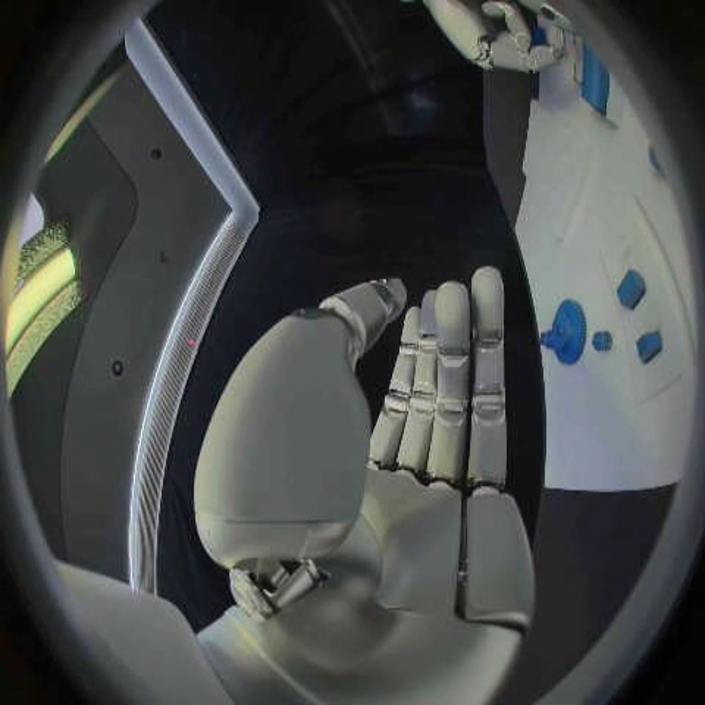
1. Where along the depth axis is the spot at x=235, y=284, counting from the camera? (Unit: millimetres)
1224
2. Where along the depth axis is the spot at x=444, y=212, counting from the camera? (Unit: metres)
0.737
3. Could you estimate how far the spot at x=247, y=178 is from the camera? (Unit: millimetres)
1316
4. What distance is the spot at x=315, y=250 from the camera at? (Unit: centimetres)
98.1
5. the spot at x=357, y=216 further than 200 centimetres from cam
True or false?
False.
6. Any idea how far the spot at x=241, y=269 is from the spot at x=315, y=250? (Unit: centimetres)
66.8
